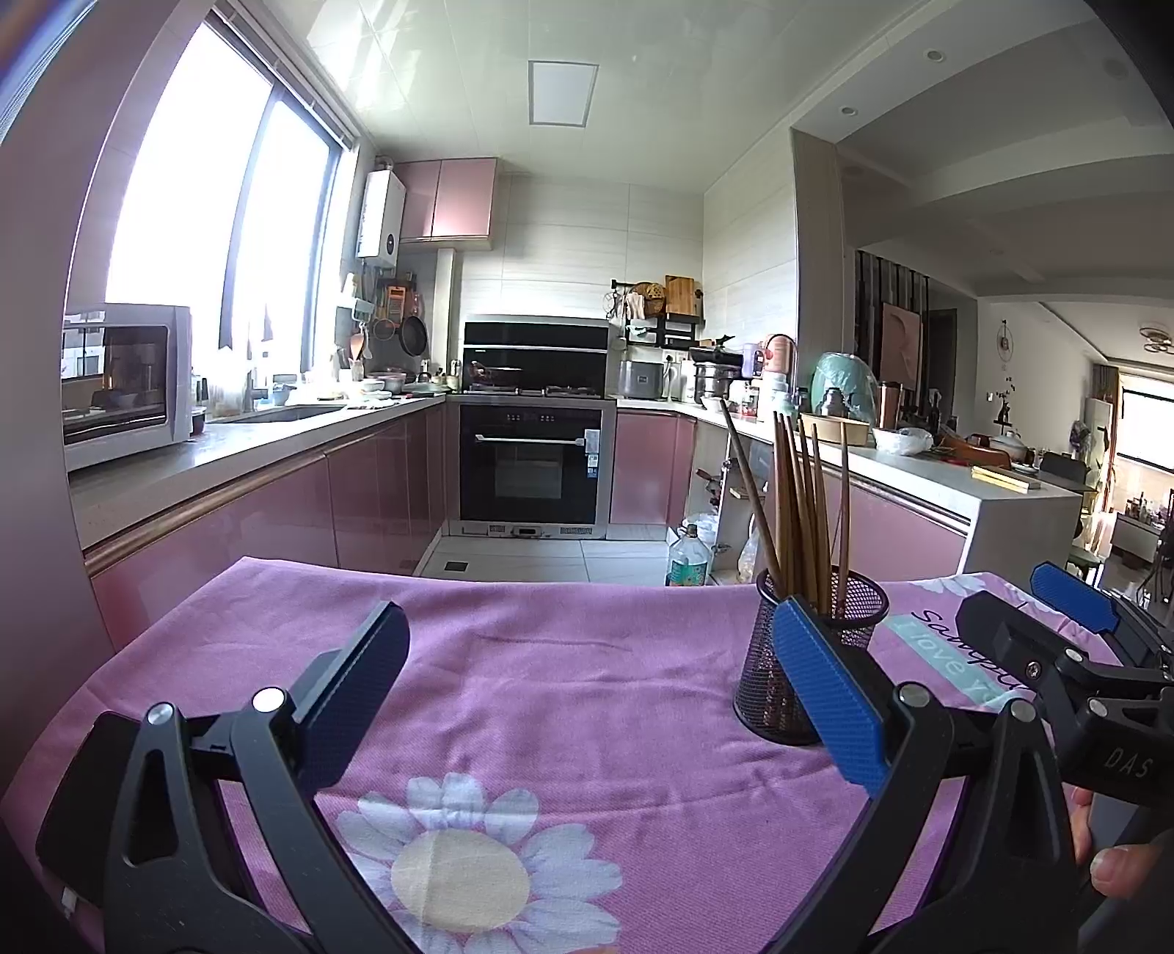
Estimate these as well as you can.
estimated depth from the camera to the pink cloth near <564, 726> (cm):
27.9
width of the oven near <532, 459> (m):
0.845
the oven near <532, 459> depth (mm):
2433
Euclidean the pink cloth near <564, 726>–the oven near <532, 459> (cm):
218.9
